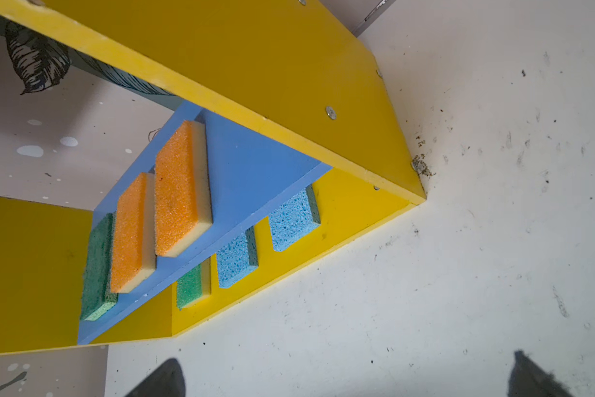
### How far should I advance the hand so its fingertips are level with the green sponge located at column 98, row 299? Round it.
About 24 cm

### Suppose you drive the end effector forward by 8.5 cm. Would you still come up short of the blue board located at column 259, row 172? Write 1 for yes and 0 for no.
1

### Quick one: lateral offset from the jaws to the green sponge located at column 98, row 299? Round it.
30 cm left

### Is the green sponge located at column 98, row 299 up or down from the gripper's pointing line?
Down

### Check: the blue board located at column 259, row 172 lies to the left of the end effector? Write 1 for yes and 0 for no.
1

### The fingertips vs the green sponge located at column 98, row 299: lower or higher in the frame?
Lower

